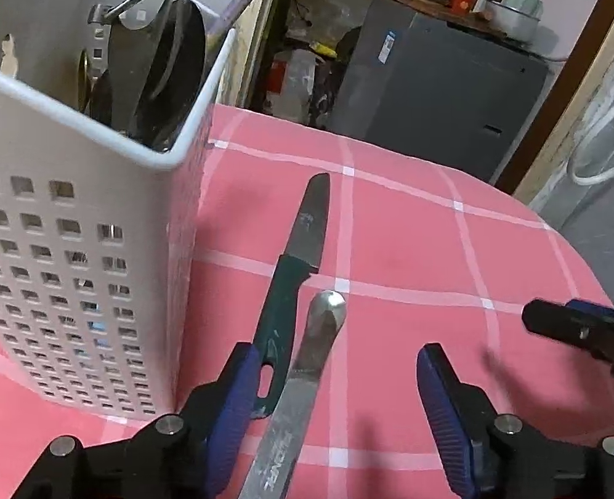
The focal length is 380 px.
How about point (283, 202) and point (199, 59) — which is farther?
point (283, 202)

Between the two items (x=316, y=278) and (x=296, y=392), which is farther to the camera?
(x=316, y=278)

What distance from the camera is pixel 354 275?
0.235 m

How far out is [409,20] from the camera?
33.64 inches

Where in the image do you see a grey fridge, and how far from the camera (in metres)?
(437, 98), 0.983 metres

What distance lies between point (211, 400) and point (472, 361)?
171 millimetres

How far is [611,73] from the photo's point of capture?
21.12 inches

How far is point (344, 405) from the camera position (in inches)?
6.98

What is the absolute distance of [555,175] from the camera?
72.4 cm

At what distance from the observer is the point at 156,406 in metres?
0.135

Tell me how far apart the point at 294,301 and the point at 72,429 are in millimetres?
135

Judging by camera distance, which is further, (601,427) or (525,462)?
(601,427)

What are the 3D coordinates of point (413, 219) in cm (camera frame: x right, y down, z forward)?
(8.1, -2.3, 28.2)

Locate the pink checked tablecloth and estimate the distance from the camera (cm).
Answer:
(406,270), 24.7 cm

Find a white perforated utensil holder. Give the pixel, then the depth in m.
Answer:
(37, 221), 0.067 m

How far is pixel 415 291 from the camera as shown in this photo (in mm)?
237

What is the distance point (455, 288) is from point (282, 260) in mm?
118

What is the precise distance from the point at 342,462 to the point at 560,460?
4.62 inches

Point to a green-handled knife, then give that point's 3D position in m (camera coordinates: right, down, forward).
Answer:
(292, 286), at (-0.008, 0.021, 0.215)

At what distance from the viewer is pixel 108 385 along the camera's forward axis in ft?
0.398

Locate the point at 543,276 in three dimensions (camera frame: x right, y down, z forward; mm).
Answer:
(194, 22, 269)

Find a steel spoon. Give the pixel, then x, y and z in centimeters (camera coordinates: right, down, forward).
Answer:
(283,437), at (-1.2, 8.5, 15.8)
